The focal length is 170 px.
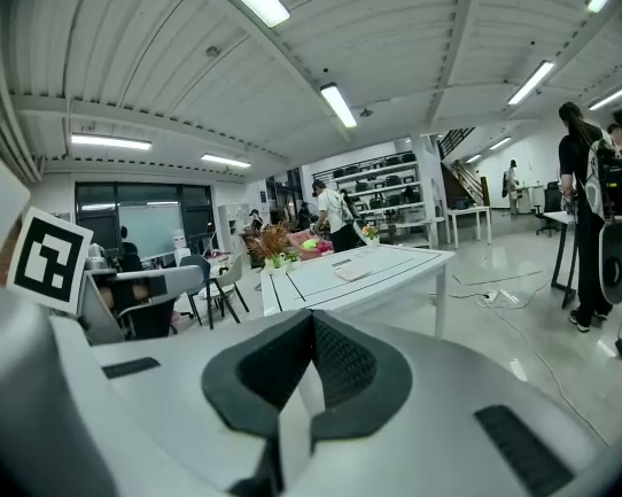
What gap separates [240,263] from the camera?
1829 mm

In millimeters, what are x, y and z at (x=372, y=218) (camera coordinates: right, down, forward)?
(1408, -669, 3801)

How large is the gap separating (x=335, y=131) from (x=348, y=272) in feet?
11.956

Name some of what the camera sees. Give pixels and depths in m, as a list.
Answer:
- small flat pale slab [354, 273]: 0.669 m

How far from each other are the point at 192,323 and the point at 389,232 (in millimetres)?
3500

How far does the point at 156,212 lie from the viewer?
11.364 ft

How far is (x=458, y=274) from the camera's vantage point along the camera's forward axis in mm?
1920

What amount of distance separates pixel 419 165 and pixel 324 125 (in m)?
2.250

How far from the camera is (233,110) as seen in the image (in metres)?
2.019

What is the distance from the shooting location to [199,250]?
4.337m

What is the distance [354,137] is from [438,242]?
3.204 metres

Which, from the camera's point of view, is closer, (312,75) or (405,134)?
(312,75)

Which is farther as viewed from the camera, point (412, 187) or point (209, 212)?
point (209, 212)

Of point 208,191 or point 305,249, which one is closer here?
point 305,249

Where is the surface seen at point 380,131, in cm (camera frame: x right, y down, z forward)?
(161.6, -268.2, 331.6)

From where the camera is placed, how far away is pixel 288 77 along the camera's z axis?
1.567 meters

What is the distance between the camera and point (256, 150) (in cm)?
343.1

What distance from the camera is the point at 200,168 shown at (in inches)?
152.96
